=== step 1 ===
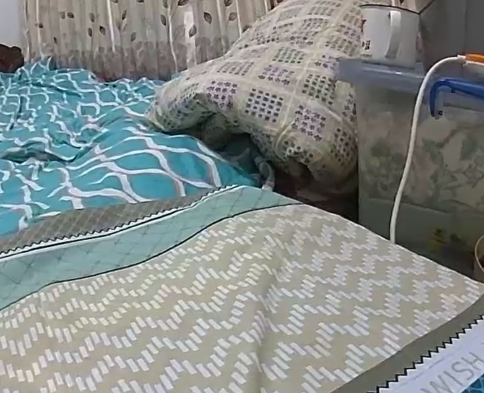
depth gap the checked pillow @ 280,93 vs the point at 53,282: 0.286 metres
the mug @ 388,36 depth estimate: 0.560 metres
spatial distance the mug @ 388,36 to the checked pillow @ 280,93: 0.212 metres
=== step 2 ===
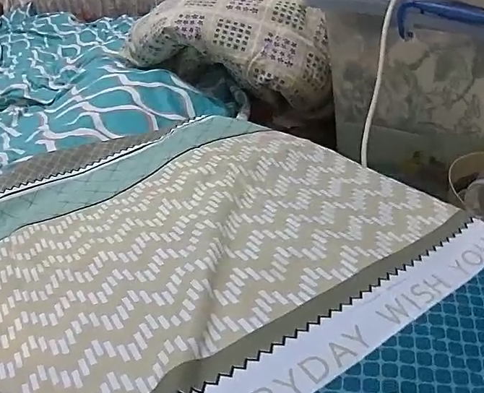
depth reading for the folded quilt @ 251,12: 0.684 metres
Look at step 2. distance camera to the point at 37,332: 0.290 metres
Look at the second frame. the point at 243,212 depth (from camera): 0.415 metres
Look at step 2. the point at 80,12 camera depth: 1.802 metres
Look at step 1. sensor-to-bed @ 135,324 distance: 0.354 metres
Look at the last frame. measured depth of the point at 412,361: 0.244 metres
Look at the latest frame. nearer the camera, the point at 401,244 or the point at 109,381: the point at 109,381
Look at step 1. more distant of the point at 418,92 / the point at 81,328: the point at 418,92
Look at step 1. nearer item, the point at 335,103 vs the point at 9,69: the point at 335,103
